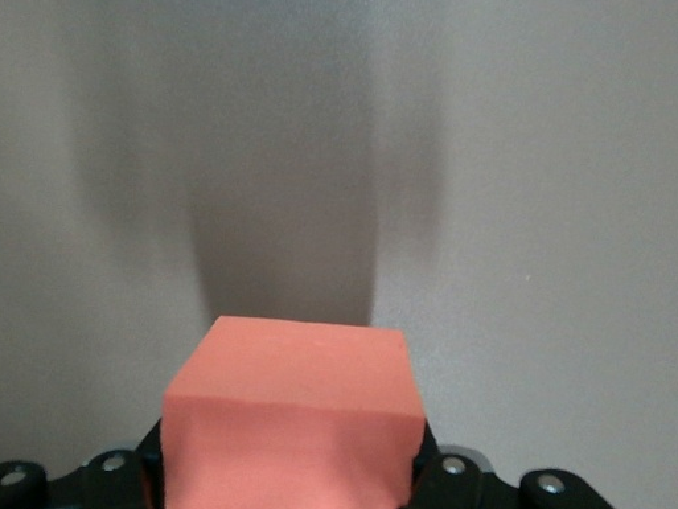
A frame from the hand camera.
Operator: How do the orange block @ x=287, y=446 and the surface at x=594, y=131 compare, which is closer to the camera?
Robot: orange block @ x=287, y=446
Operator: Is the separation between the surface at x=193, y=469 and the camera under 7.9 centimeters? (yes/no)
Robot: No.
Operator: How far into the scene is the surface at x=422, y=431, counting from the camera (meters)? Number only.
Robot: 0.123
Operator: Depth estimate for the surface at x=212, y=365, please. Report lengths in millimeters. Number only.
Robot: 136
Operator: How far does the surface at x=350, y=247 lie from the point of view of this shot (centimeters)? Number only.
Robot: 21.1
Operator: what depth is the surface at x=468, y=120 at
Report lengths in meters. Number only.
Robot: 0.201
